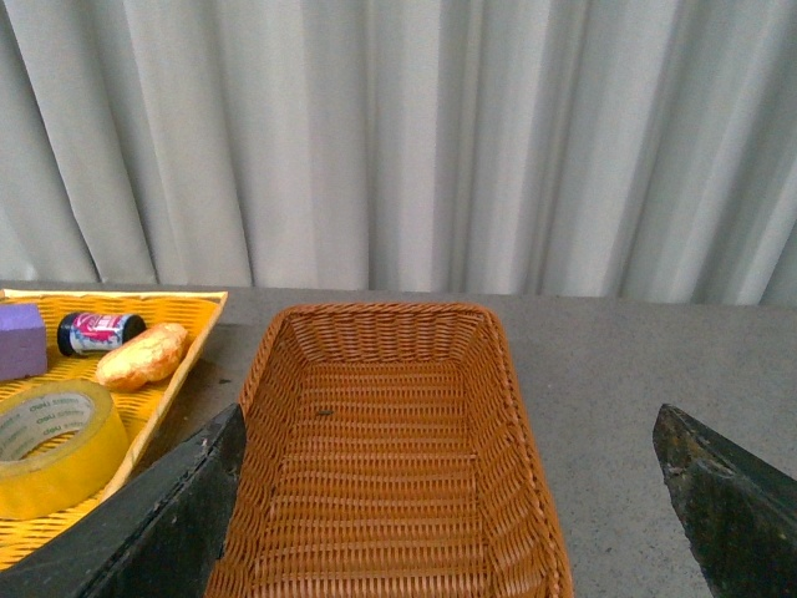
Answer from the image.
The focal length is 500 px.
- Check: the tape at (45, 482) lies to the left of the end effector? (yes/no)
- yes
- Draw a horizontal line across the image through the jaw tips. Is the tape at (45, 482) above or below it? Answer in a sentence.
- The tape at (45, 482) appears below the jaw tips in the image.
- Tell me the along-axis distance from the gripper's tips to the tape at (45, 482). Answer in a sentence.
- The approach-axis offset between the TCP and the tape at (45, 482) is 17 cm.
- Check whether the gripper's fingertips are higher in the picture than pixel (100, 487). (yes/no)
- Yes.
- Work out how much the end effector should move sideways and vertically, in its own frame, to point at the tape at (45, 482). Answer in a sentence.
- To center the tape at (45, 482) on the tool axis, the gripper moves 27 cm left and 23 cm down.
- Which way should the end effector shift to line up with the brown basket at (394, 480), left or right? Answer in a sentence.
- From the hand's current position, the brown basket at (394, 480) is to the left.
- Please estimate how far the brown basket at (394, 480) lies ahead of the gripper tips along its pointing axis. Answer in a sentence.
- Projected onto the approach axis, the distance from the fingertips to the brown basket at (394, 480) comes to 21 cm.
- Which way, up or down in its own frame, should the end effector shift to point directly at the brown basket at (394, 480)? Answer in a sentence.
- In the gripper frame, the vertical direction toward the brown basket at (394, 480) is down.
